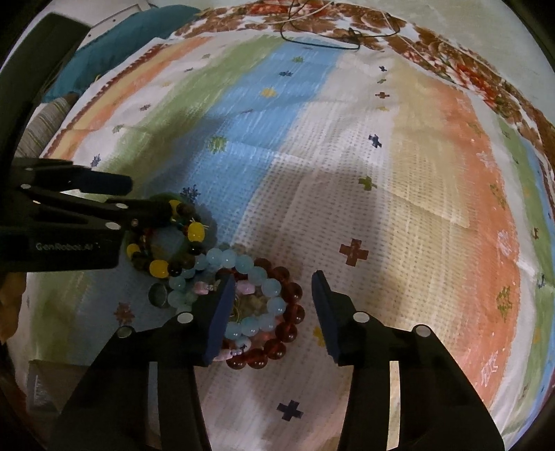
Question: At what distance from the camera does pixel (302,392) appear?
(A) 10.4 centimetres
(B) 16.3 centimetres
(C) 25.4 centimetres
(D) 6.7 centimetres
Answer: (A)

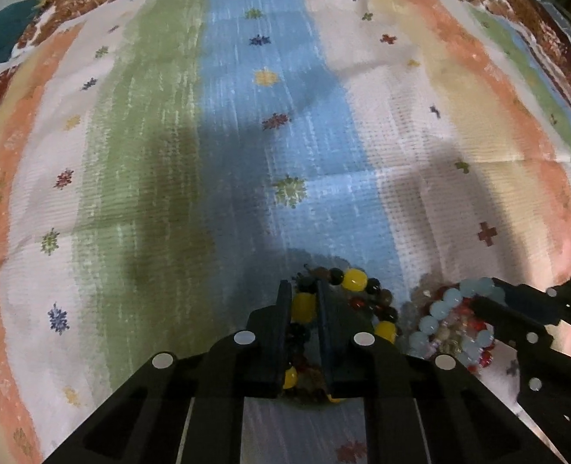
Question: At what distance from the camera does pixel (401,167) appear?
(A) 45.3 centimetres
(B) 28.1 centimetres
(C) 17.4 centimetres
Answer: (C)

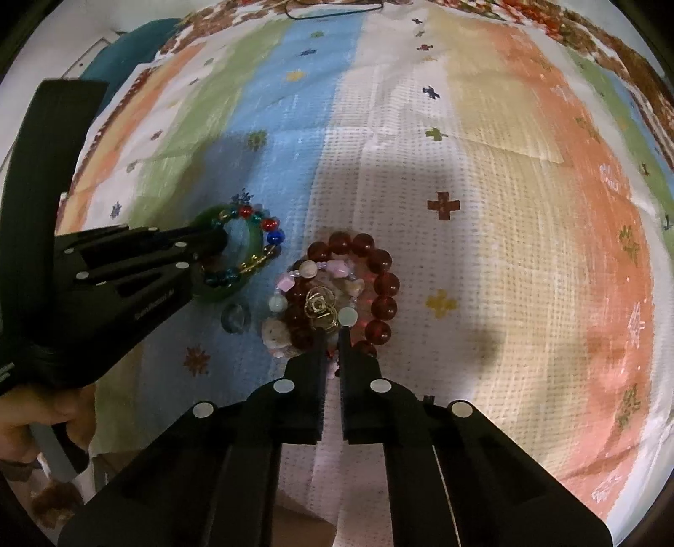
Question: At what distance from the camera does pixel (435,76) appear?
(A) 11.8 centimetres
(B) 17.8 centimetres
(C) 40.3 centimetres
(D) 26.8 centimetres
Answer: (B)

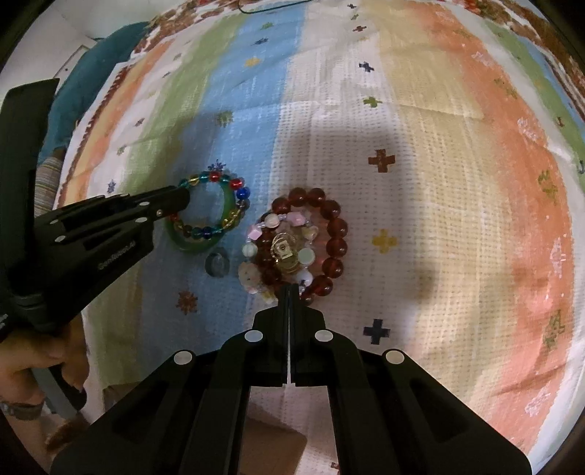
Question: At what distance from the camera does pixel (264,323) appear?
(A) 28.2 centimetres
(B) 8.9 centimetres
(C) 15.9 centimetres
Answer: (B)

